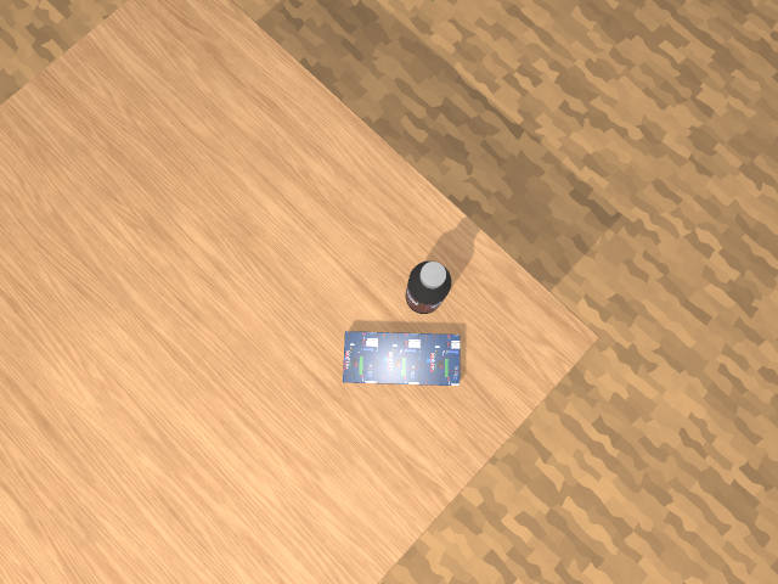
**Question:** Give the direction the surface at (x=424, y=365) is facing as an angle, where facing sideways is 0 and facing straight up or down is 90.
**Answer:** Approximately 90 deg.

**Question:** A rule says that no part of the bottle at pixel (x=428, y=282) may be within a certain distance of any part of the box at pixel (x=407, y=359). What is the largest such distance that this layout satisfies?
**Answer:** Approximately 0.031 m.

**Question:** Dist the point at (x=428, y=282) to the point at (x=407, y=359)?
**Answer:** Approximately 0.149 m.

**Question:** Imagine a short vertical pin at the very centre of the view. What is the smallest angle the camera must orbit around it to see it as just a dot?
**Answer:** Approximately 10 deg.

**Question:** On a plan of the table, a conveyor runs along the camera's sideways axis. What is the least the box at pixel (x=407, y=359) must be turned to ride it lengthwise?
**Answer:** Approximately 2 deg.

